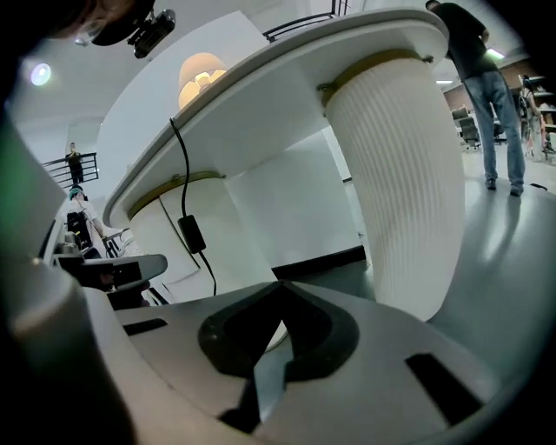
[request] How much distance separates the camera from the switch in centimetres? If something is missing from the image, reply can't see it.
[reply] 18.0 cm.
